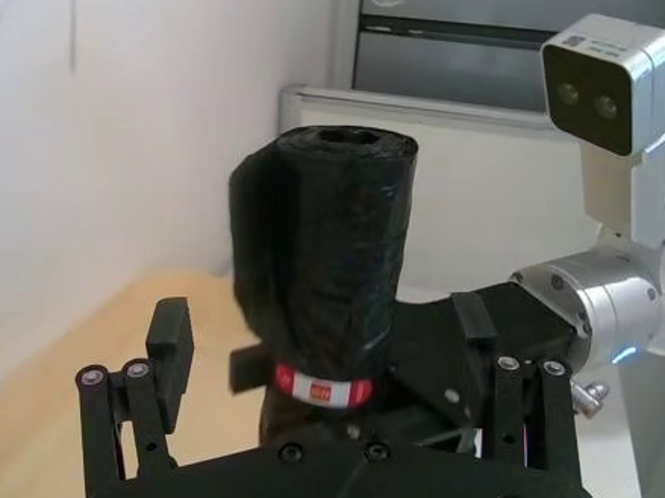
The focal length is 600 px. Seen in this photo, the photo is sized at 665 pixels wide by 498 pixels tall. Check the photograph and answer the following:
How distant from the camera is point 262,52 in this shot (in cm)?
88.1

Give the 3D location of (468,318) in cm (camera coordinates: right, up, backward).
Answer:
(3.7, -1.9, -16.7)

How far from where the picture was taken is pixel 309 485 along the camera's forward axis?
12.0 centimetres

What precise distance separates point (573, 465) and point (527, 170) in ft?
2.87

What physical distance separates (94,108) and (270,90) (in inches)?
18.01

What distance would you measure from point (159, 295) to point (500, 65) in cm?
87.6

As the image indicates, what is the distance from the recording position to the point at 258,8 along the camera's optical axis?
0.83m

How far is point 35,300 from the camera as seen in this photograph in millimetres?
508

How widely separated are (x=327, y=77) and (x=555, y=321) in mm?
1049

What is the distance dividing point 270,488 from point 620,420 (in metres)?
0.77

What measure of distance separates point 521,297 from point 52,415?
457 mm

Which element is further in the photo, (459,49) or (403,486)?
(459,49)

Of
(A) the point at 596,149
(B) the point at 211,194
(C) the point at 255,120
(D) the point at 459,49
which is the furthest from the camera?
(D) the point at 459,49

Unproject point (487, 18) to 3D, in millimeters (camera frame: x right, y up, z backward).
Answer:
(306, 459, -1211)

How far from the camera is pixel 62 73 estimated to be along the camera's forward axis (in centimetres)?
48.0

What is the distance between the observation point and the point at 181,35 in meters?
0.64

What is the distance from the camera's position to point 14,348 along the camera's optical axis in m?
0.49

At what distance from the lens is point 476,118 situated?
0.95 meters

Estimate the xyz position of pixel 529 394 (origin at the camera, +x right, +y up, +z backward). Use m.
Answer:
(0.050, -0.037, -0.153)

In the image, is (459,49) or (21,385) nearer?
(21,385)

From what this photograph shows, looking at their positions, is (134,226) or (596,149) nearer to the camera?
(596,149)

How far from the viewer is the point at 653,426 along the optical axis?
2.972ft

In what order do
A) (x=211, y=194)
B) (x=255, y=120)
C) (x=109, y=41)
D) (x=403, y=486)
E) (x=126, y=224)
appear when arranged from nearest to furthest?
1. (x=403, y=486)
2. (x=109, y=41)
3. (x=126, y=224)
4. (x=211, y=194)
5. (x=255, y=120)
